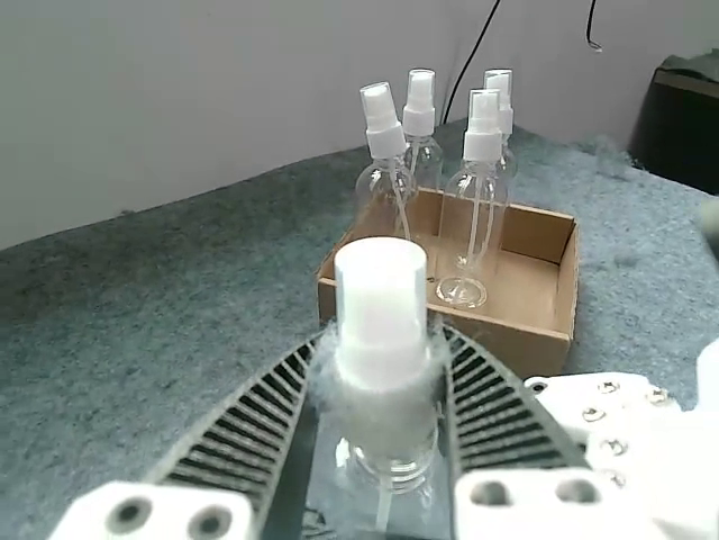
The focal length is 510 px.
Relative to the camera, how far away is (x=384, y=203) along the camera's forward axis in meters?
0.321

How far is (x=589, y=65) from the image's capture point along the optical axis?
32.37 inches

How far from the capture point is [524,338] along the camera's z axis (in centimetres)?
28.4

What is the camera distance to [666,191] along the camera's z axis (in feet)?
1.750

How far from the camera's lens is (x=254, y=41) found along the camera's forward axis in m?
0.455

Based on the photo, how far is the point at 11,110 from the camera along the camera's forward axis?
1.181 ft

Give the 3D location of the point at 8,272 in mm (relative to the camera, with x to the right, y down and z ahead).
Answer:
(-257, 3, 373)

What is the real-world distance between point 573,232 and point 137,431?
0.322m

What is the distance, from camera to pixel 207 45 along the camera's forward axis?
0.429 m

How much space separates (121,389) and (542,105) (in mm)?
730

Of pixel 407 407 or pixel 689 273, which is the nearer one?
pixel 407 407

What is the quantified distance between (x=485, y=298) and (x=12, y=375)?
0.305m

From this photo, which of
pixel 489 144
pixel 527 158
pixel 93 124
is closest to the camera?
pixel 489 144

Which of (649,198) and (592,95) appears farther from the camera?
(592,95)

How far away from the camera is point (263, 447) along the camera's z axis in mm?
92

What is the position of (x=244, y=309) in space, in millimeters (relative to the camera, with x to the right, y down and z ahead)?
(-80, 29, 351)

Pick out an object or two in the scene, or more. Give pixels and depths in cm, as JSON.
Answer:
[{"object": "cardboard box", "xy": [504, 331], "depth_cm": 28.6}, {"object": "bottle", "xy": [380, 457], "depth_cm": 12.0}]

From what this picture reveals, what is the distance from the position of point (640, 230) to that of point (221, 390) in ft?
1.284
